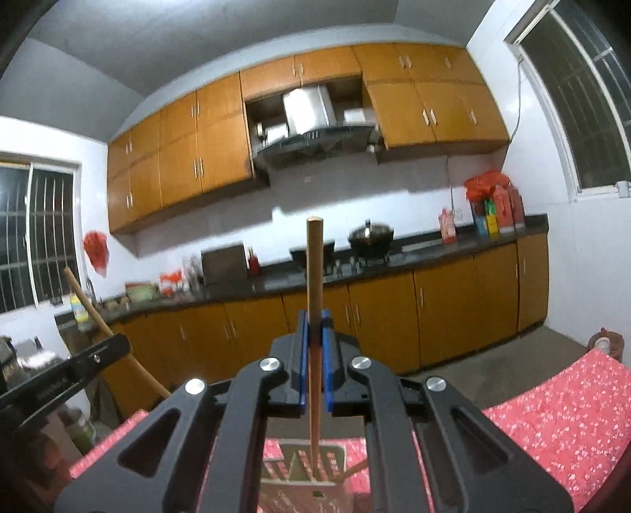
the spot at pixel (320, 51) range from camera (meters)	1.38
the spot at pixel (340, 200) range from camera (meters)	1.84
the spot at pixel (402, 60) z-depth (meters)	1.32
the spot at pixel (249, 235)/the spot at pixel (369, 261) farther from lens	spot at pixel (249, 235)
the spot at pixel (452, 114) z distance from camera (meters)	1.34
